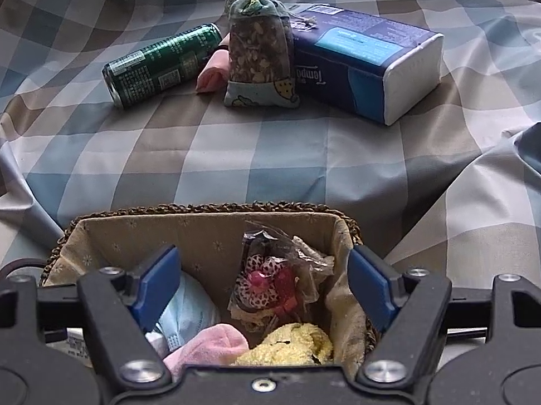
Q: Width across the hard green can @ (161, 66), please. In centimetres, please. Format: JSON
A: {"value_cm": 5.5}
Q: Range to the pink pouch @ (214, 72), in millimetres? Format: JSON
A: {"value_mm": 425}
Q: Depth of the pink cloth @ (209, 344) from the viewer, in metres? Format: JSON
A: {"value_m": 0.228}
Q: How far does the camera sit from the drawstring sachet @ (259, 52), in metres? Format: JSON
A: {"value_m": 0.379}
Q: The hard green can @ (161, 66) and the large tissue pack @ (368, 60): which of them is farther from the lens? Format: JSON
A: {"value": "hard green can"}
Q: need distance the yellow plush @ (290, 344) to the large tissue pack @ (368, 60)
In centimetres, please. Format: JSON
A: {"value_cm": 22.4}
